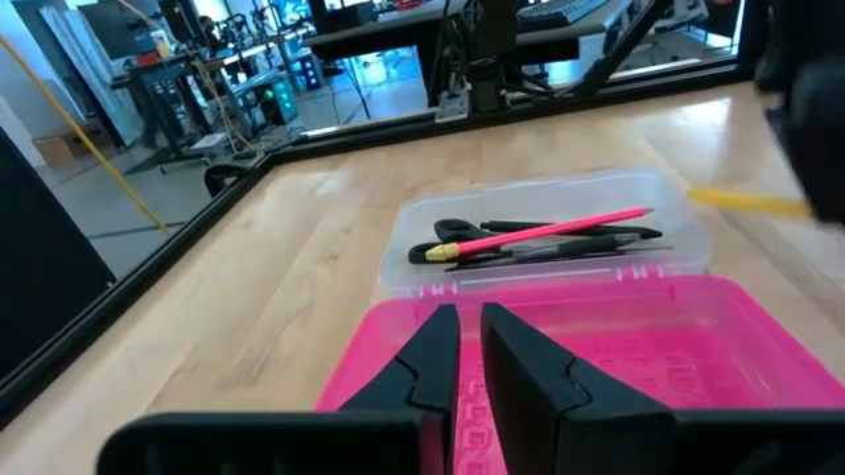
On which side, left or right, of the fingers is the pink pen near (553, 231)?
Easy: right.

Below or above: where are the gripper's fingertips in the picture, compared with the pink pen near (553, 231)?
In the picture, the gripper's fingertips are below the pink pen near (553, 231).

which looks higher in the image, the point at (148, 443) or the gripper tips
In the image, the gripper tips appear higher than the point at (148, 443).

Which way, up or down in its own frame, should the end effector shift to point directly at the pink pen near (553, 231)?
You'd move down.

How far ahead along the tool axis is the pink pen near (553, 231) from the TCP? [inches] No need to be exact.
Approximately 9 in.

